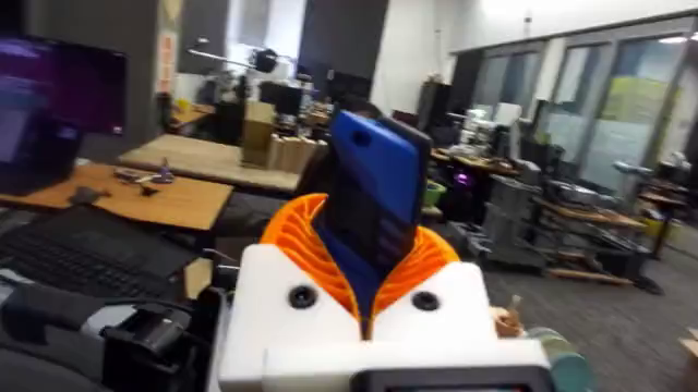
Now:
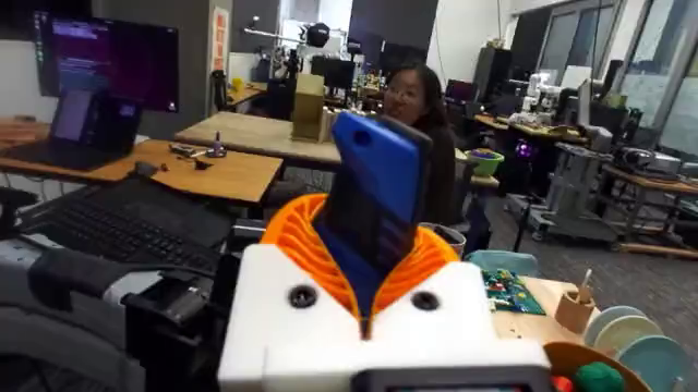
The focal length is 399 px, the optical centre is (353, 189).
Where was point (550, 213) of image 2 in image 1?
[487, 241]
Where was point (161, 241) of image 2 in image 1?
[115, 272]
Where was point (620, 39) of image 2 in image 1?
[543, 82]
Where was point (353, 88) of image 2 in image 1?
[302, 115]
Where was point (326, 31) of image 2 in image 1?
[274, 56]
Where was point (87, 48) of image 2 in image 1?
[25, 67]
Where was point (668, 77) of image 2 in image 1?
[584, 118]
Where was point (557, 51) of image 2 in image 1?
[490, 89]
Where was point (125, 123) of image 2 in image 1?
[66, 146]
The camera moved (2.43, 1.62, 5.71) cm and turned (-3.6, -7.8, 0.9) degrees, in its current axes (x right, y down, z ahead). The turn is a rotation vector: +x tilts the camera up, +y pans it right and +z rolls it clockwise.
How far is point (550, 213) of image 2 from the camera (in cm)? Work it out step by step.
In image 1: (487, 241)
Lens distortion: small
Corrected for the turn = (487, 241) rotated by (3.6, 7.8, -0.9) degrees = (550, 215)
Disparity in y = 215 - 213 = 2 px, too small to triangulate
Depth by eye ~ 401.2 cm
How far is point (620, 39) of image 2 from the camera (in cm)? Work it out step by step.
In image 1: (543, 82)
Lens distortion: small
Corrected for the turn = (543, 82) rotated by (3.6, 7.8, -0.9) degrees = (617, 41)
Disparity in x = 617 - 620 = -3 px, too small to triangulate
Depth by eye ~ 522.2 cm
